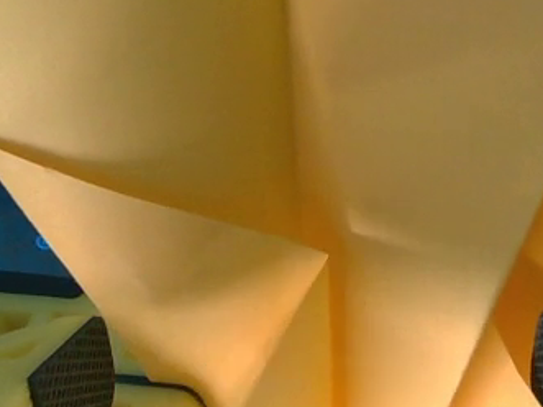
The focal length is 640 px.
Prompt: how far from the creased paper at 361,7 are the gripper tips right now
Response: 4.9 centimetres, roughly.

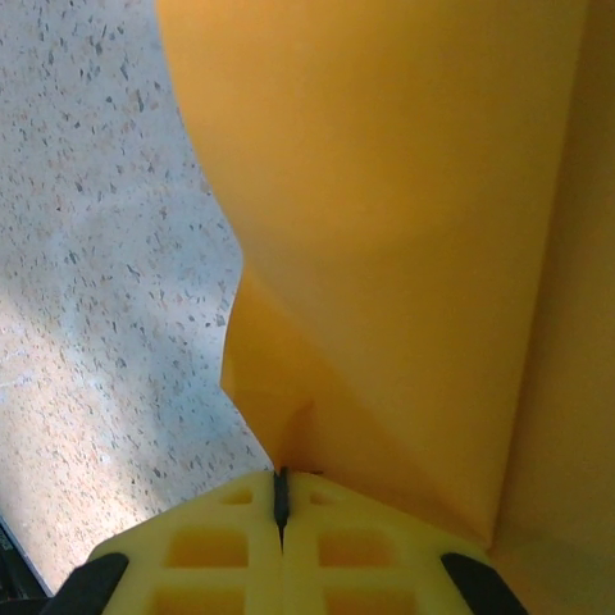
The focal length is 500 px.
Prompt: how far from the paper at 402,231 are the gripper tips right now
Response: 5.3 centimetres, roughly.

